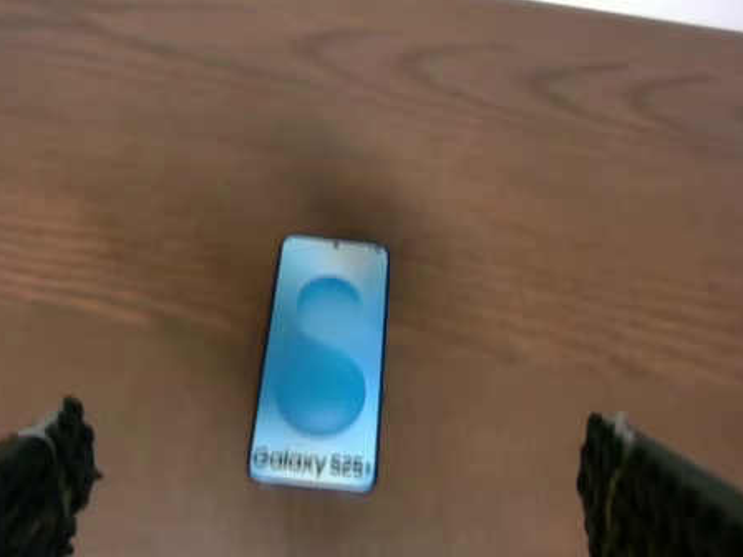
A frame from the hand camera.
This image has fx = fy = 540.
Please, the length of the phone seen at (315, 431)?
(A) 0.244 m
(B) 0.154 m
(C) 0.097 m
(B)
